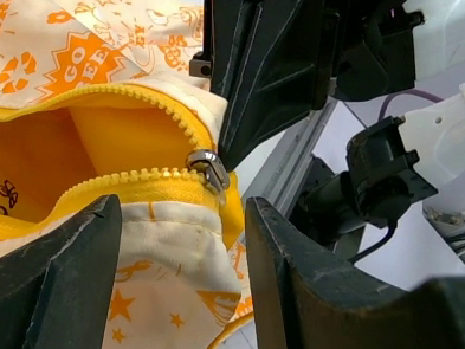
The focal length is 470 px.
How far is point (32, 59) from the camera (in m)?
0.277
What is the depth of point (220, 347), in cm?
37.4
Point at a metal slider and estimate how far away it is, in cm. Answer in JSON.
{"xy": [210, 167], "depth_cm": 16.6}
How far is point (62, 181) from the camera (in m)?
0.344
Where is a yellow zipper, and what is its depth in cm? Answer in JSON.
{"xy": [142, 179], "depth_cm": 16.0}
